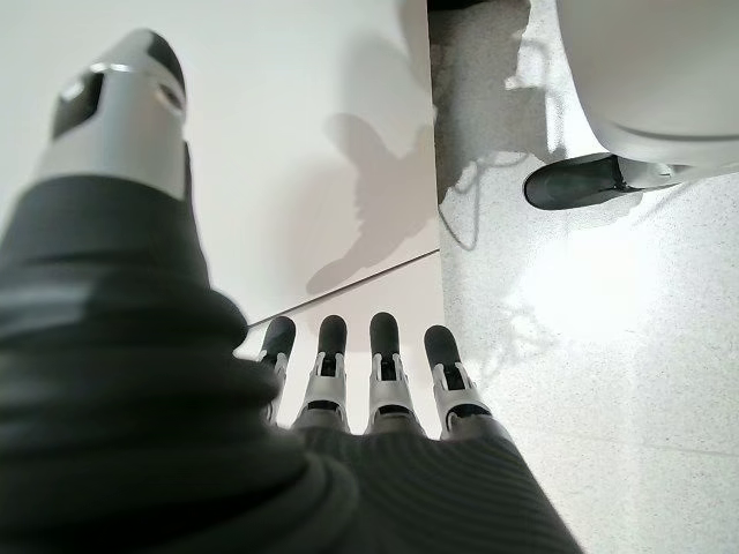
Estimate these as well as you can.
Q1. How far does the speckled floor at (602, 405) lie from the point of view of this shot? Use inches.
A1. 21.5

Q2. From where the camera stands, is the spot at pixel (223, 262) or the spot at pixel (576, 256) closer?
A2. spot at pixel (223, 262)

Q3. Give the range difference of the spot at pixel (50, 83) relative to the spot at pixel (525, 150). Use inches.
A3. -17.5

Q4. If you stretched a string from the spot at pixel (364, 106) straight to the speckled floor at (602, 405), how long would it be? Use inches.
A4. 21.8

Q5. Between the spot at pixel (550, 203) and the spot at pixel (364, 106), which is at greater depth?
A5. spot at pixel (550, 203)

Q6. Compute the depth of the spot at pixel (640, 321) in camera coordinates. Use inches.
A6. 20.4

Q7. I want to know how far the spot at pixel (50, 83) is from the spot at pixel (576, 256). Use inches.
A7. 24.0

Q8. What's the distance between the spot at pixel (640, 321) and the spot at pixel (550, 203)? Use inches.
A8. 8.1

